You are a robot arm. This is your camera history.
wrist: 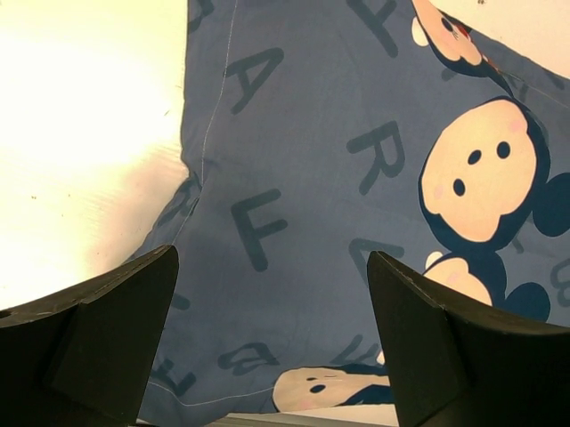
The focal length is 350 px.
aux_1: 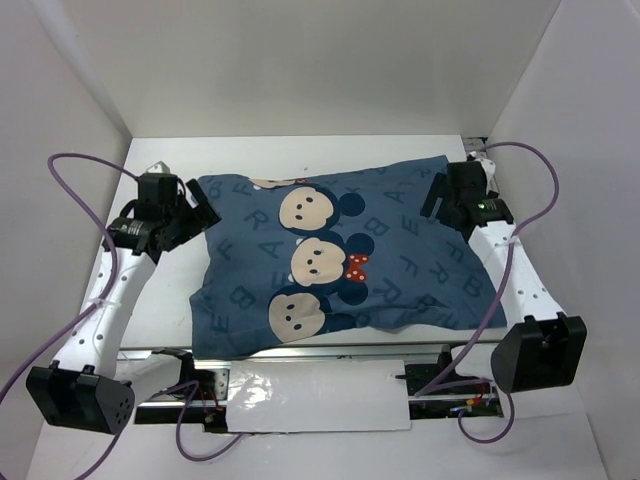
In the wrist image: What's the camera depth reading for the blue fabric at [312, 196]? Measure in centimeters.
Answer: 27.8
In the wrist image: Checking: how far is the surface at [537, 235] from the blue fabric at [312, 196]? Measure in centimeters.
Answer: 28.0
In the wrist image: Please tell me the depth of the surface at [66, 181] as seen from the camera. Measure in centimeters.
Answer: 29.5
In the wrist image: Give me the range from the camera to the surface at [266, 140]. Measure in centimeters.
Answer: 26.5
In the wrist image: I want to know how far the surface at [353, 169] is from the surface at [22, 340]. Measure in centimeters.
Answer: 25.0
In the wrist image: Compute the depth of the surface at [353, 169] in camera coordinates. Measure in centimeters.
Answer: 28.3
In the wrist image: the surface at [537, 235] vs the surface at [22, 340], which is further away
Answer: surface at [537, 235]
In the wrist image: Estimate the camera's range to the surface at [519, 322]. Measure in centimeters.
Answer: 7.2
